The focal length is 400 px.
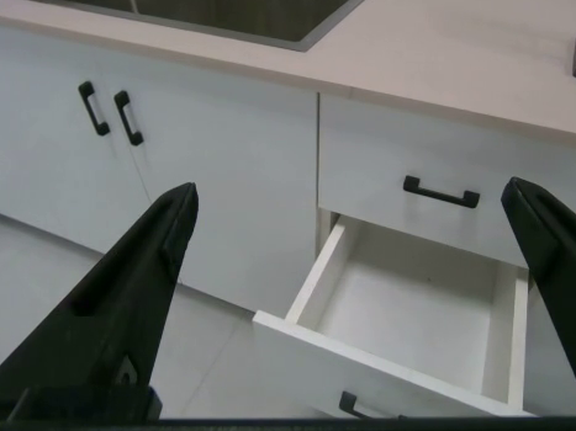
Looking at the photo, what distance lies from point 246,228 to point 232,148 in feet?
0.587

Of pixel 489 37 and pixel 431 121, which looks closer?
pixel 431 121

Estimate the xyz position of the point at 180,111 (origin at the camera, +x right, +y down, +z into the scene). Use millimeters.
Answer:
(-165, -162, 645)

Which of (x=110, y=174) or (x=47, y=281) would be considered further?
(x=47, y=281)

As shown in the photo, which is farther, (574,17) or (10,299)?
(10,299)

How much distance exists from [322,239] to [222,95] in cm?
28.6

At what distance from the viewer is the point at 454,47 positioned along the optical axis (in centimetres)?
56.3

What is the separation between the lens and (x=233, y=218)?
76.7 centimetres

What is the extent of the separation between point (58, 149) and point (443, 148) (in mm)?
766

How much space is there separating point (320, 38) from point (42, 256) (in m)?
1.060

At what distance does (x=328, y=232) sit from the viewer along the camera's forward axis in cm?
68.1

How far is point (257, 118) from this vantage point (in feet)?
1.928

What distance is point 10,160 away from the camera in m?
0.990

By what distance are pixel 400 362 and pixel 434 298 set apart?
143 mm

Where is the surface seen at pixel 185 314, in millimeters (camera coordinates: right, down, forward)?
(-266, 261, 1083)

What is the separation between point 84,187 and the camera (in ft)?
3.040

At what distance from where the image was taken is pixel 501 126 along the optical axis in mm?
428

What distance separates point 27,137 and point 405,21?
0.787 metres

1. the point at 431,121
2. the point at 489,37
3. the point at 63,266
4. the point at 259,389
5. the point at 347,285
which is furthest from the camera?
the point at 63,266

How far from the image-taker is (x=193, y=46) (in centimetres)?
57.2

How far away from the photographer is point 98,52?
0.640m

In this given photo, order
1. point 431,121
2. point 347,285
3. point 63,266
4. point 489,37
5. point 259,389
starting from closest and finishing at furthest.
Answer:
point 431,121
point 489,37
point 347,285
point 259,389
point 63,266

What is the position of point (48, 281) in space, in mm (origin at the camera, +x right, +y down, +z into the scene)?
(-659, 184, 1173)
